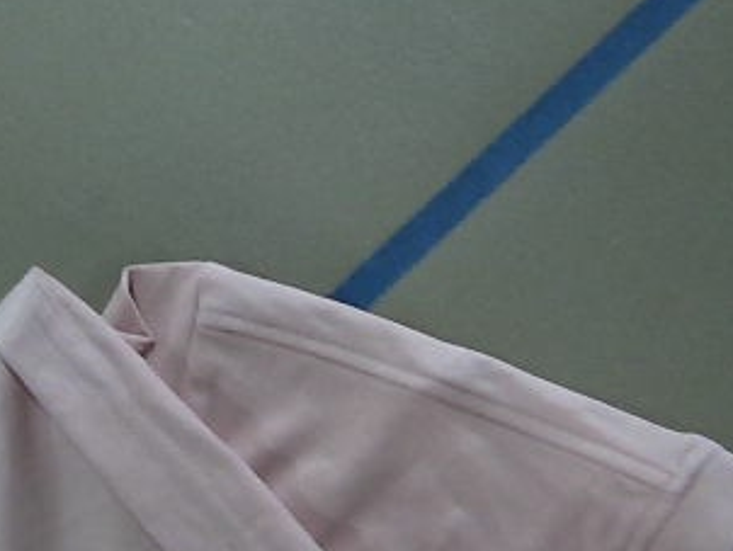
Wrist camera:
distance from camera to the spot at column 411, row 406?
Roughly 28.0 centimeters.

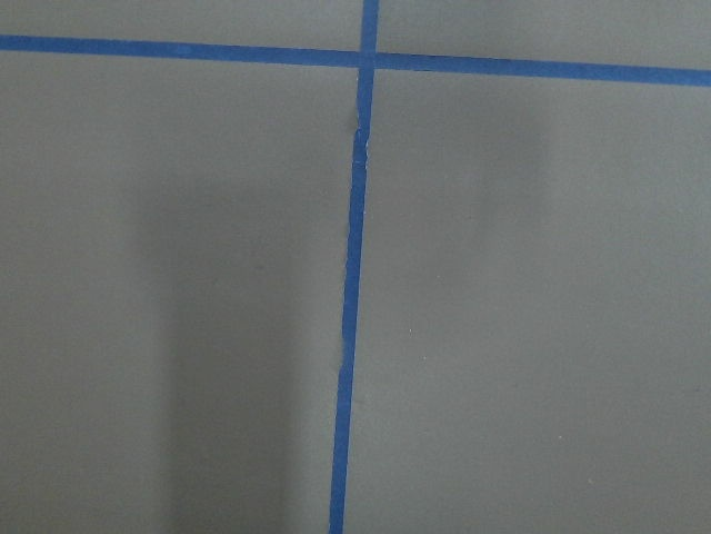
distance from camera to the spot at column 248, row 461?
Roughly 35.9 centimeters.

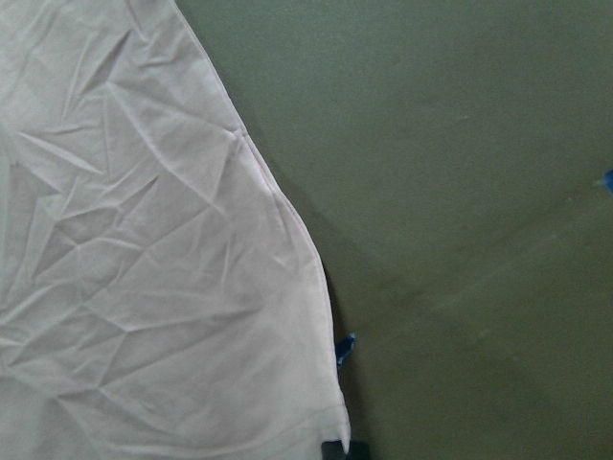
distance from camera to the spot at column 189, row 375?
Roughly 21.0 centimeters.

